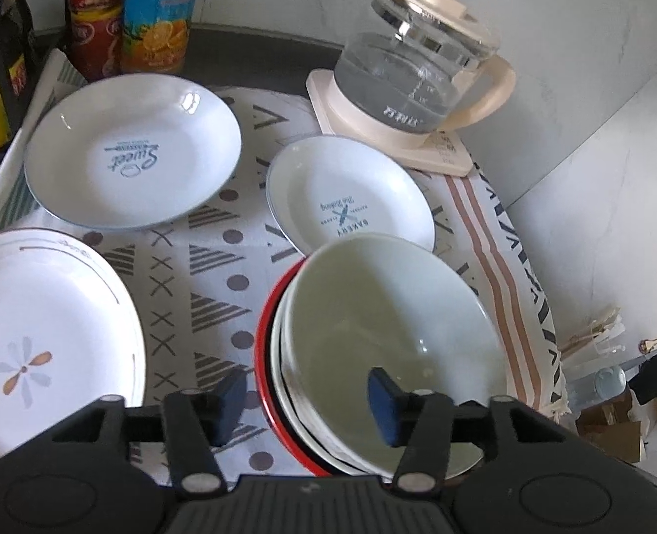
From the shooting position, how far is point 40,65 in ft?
0.79

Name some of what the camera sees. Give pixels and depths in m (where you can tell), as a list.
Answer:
- glass kettle [411, 76]
- patterned cloth [209, 274]: 0.283 m

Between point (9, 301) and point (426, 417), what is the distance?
29.0 cm

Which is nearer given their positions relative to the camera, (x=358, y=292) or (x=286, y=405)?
(x=286, y=405)

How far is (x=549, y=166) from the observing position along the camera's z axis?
89.9 cm

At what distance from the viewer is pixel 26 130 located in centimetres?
22.7

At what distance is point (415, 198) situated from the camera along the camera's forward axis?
1.256 feet

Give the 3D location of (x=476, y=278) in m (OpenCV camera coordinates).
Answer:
(0.171, 0.011, 0.399)

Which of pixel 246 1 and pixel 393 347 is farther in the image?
pixel 246 1

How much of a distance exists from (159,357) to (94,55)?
351 millimetres

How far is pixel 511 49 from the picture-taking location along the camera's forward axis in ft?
1.68

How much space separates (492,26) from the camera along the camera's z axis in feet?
1.53

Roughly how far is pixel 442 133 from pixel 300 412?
17.81 inches

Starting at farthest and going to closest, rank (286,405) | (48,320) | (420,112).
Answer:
(420,112) > (48,320) > (286,405)

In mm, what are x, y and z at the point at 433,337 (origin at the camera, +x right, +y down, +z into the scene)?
(73, 48, 243)

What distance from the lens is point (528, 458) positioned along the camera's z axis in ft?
0.20

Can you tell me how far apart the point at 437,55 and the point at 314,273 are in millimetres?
269

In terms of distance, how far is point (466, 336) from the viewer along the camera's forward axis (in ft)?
0.76
